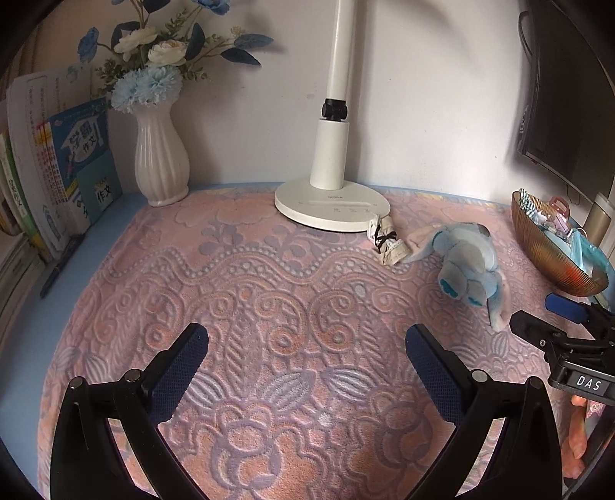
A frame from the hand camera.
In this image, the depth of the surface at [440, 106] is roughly 31 centimeters.
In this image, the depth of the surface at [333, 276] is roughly 21 centimeters.
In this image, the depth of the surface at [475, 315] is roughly 18 centimeters.
